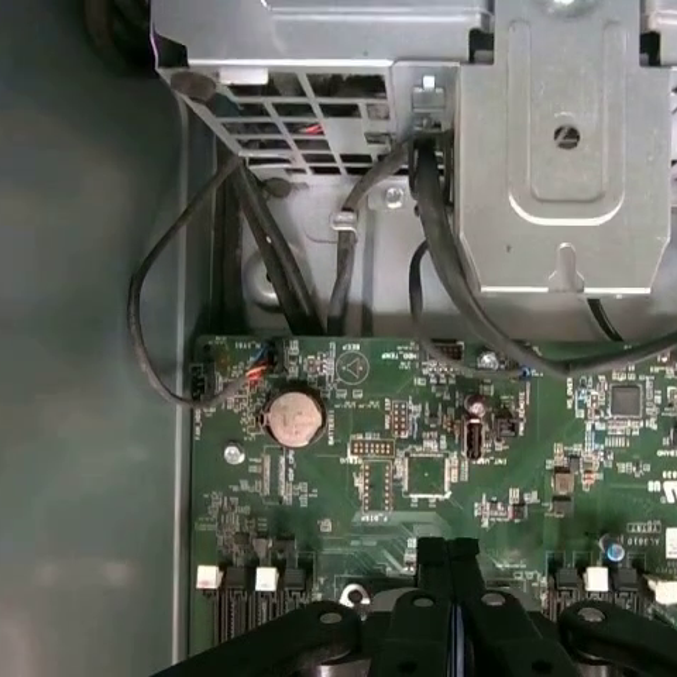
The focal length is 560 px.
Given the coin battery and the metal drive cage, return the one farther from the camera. the coin battery
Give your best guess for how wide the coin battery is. 23mm
